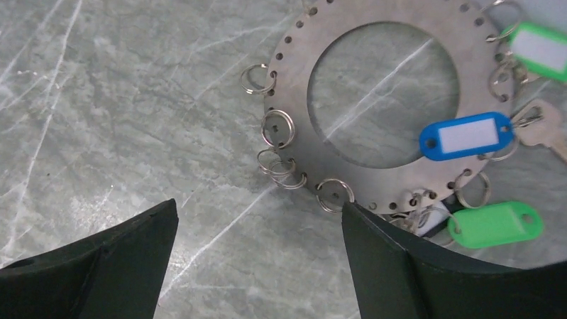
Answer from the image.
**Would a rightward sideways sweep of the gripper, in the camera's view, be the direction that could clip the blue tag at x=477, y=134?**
Yes

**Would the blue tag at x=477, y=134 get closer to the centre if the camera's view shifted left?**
No

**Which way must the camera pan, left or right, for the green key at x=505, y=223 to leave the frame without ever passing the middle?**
Left

